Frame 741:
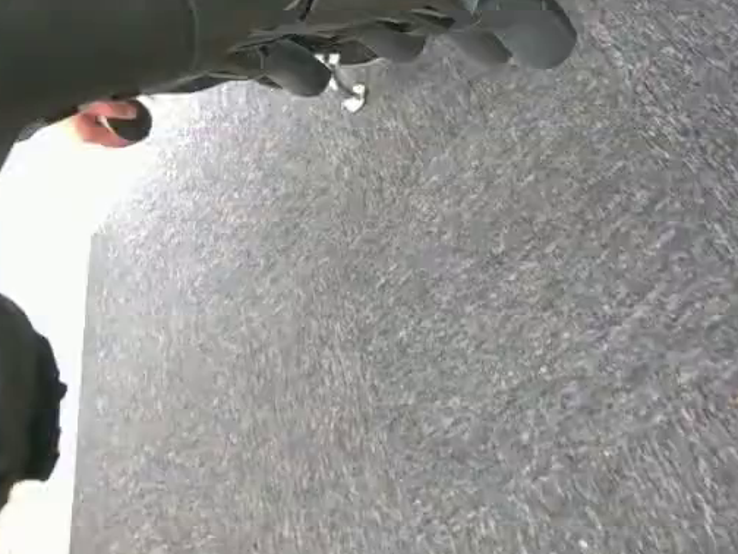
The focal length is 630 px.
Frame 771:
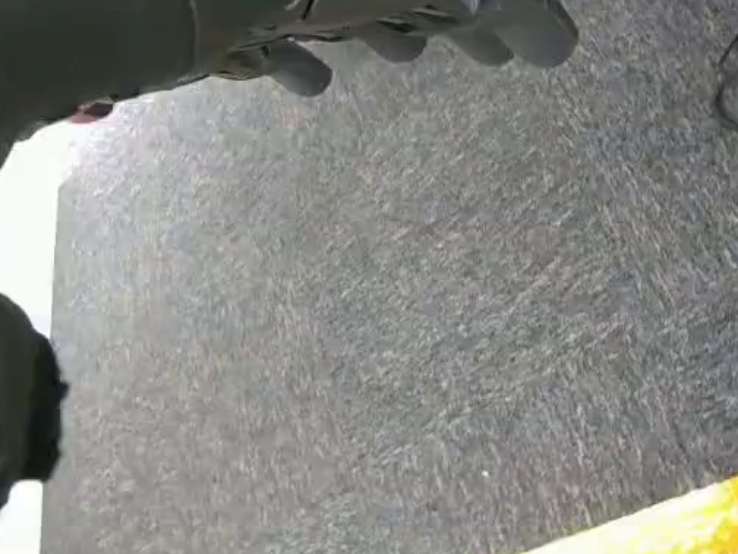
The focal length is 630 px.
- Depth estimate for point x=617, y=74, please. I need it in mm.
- 711 millimeters.
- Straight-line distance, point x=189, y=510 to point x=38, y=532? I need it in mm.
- 869 millimeters.
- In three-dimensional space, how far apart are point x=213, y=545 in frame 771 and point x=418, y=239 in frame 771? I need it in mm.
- 717 millimeters.
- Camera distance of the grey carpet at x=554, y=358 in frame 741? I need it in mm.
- 695 millimeters.
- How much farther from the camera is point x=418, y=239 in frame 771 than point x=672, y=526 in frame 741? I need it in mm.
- 352 millimeters.
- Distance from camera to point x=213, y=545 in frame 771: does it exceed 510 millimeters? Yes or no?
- Yes.
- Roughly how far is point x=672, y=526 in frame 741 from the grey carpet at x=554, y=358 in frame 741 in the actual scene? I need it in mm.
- 208 millimeters.
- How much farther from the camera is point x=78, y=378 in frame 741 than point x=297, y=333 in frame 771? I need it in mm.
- 902 millimeters.
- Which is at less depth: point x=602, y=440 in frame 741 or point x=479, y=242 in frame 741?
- Point x=602, y=440 in frame 741.
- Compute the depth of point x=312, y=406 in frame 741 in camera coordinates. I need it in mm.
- 1043 millimeters.
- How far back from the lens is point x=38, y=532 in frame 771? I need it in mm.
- 1858 millimeters.
